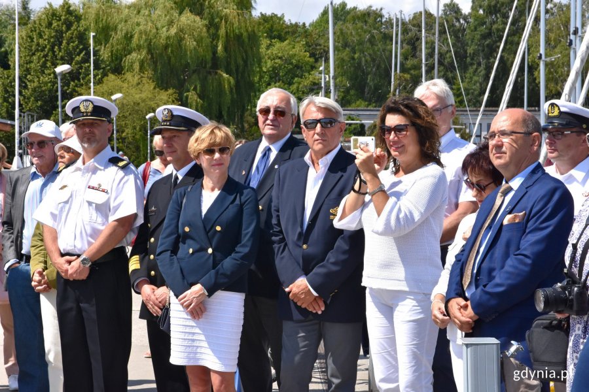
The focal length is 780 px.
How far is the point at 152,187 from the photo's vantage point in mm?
5867

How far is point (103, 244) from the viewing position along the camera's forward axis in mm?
5477

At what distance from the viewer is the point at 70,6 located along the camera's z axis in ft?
204

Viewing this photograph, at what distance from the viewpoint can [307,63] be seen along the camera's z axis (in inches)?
2913

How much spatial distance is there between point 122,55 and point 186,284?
3940 cm

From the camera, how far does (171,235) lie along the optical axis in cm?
517

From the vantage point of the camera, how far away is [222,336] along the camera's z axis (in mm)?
4953

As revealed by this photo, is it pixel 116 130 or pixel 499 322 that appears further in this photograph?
pixel 116 130

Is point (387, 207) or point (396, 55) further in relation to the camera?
point (396, 55)

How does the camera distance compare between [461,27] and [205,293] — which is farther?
[461,27]

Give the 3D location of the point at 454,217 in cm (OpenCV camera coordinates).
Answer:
(111, 15, 541)

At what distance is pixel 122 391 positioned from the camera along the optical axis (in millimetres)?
5641

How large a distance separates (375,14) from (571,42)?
60389 mm

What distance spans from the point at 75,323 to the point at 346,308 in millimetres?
1997

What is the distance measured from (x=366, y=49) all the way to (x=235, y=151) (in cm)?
7107

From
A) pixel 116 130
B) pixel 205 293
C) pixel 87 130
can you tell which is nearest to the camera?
pixel 205 293

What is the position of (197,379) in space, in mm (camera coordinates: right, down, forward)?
(-624, 1191, 5066)

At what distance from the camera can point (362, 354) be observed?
8281 mm

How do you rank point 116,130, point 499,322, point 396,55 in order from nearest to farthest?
1. point 499,322
2. point 116,130
3. point 396,55

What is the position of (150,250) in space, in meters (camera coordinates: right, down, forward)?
(-1.02, 0.39, 5.55)

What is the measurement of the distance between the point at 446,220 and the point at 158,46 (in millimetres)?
35767

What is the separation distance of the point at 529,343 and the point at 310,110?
7.56ft

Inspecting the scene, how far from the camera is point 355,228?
4.79 m
